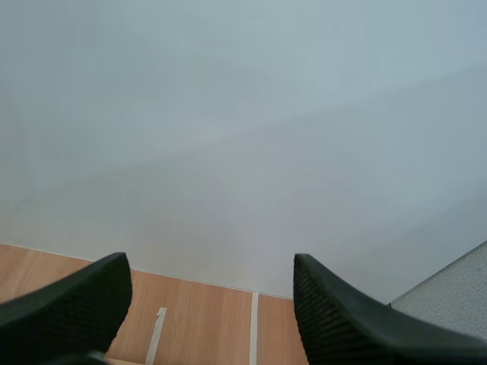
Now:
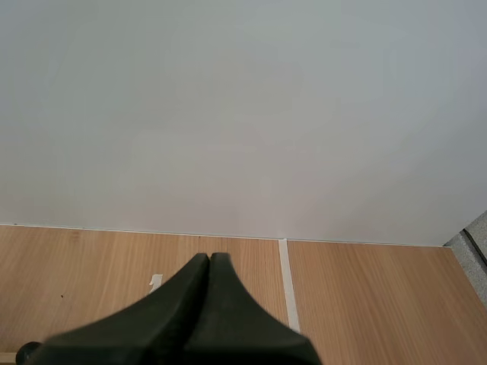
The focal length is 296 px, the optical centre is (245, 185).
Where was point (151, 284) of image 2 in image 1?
[157, 315]
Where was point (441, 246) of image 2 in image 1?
hidden
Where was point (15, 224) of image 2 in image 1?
[67, 253]
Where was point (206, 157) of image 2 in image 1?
[212, 239]
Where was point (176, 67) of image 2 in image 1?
[206, 197]
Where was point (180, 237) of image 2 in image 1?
[182, 281]
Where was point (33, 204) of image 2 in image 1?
[86, 244]
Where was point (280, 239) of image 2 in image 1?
[254, 292]
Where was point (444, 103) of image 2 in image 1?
[365, 237]
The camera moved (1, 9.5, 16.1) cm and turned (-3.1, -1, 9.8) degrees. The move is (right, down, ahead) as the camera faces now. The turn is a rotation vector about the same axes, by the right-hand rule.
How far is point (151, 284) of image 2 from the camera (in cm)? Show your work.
Match in image 1: (157, 315)
Lens distortion: small
With the camera's turn undone = (157, 315) rotated by (3.1, 1, -9.8) degrees = (186, 308)
Disparity in x = 186 - 151 = 35 px
Pixels from centre = 186 - 245 = -59 px
Depth = (focal length * move right - pixels from centre * move ahead) / disparity = (296 * 1 - (-59) * 16.1) / 35 = (296 - (-949.9)) / 35 = 1245.9 / 35 = 35.6 cm
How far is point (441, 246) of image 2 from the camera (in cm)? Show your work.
Match in image 1: hidden, so can't triangulate
Depth by eye: about 45.2 cm
